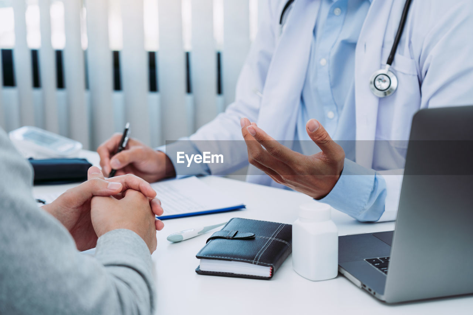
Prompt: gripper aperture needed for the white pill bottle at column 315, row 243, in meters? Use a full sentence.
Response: The white pill bottle at column 315, row 243 is approximately 0.059 meters in width.

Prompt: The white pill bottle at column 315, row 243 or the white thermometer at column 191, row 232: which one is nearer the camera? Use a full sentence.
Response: Looking at the white pill bottle at column 315, row 243 and the white thermometer at column 191, row 232, the camera sits closer to the white pill bottle.

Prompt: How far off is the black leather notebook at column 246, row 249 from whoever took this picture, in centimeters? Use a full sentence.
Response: Along the camera's viewing axis, the black leather notebook at column 246, row 249 is 79.5 centimeters out.

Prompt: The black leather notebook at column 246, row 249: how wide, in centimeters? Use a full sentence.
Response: To fit around the black leather notebook at column 246, row 249, the fingers should spread 8.5 centimeters.

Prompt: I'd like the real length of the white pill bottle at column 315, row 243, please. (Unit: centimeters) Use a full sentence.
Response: Measured along its longest side, the white pill bottle at column 315, row 243 is about 10.2 centimeters.

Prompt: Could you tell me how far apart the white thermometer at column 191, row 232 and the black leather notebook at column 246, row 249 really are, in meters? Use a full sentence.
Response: Measured in 3D, the distance from the white thermometer at column 191, row 232 to the black leather notebook at column 246, row 249 is 0.145 meters.

